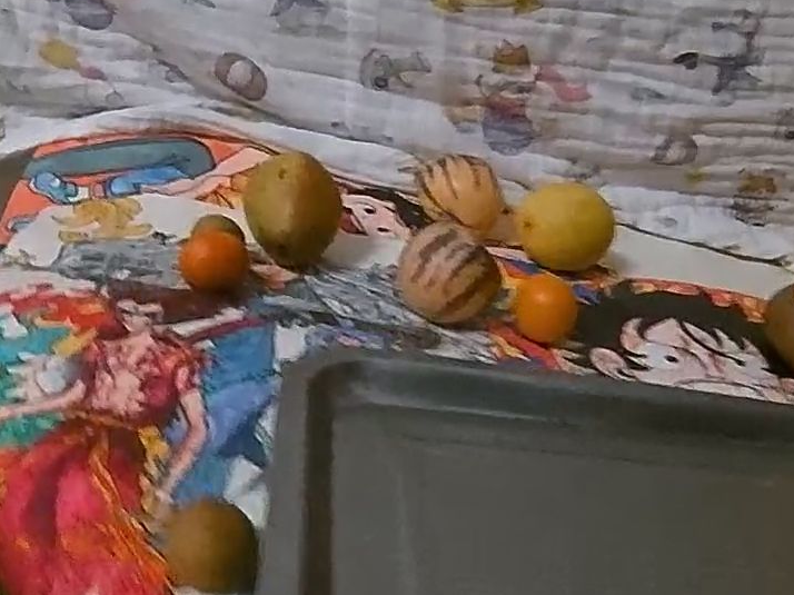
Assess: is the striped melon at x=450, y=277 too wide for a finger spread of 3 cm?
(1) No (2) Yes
(2) Yes
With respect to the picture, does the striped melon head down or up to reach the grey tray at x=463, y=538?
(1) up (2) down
(2) down
